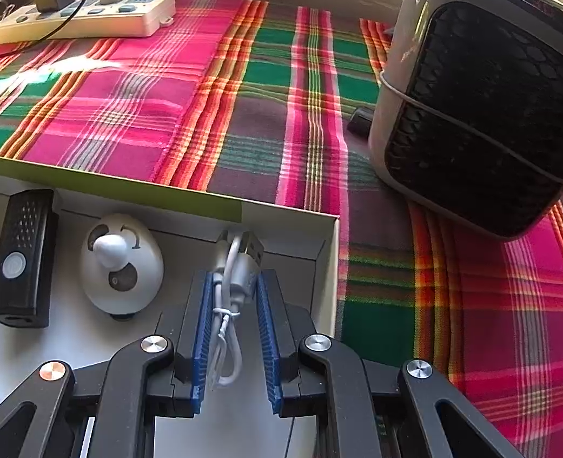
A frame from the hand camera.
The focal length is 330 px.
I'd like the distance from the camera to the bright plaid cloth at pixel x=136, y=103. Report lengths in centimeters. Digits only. 20.5
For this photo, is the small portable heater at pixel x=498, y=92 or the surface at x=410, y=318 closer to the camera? small portable heater at pixel x=498, y=92
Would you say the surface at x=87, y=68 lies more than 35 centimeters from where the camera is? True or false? False
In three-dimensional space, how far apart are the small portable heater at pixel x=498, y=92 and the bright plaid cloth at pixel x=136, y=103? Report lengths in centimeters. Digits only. 21.9
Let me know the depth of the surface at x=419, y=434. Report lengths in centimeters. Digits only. 5.7
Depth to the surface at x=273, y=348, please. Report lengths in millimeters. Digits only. 82
